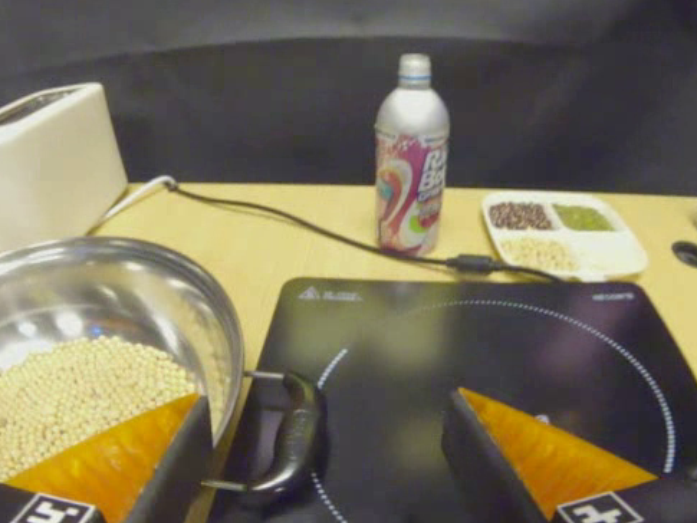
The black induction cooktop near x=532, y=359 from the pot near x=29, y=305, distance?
377 millimetres
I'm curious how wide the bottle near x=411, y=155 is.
65 millimetres
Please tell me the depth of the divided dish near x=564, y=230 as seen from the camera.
440 millimetres
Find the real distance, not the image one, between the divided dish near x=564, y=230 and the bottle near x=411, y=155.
201 millimetres
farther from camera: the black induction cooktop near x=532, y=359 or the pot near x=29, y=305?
The pot
